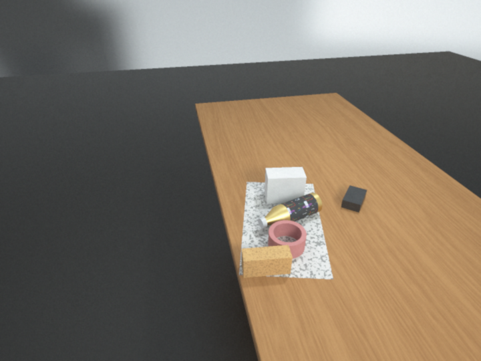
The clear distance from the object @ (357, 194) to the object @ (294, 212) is 8.4 centimeters.
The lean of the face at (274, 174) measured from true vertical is 90°.
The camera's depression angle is 33°.
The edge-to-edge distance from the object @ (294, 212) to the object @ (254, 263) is 10.6 centimeters.
